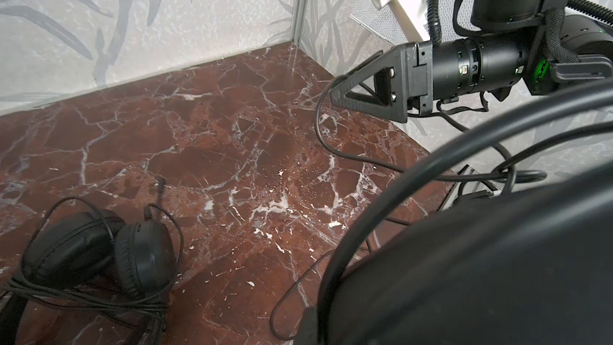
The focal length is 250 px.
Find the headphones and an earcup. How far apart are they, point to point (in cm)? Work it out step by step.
Headphones: pixel (90, 242), depth ≈ 30.2 cm
Earcup: pixel (70, 253), depth ≈ 28.9 cm
Difference in the image plane ≈ 1.4 cm
Depth difference = 30.2 - 28.9 = 1.3 cm
Distance = sqrt(difference in the image plane^2 + depth difference^2) = sqrt(1.4^2 + 1.3^2) = 1.9 cm
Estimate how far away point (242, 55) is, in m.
0.764
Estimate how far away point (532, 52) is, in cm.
24.5
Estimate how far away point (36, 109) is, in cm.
48.1
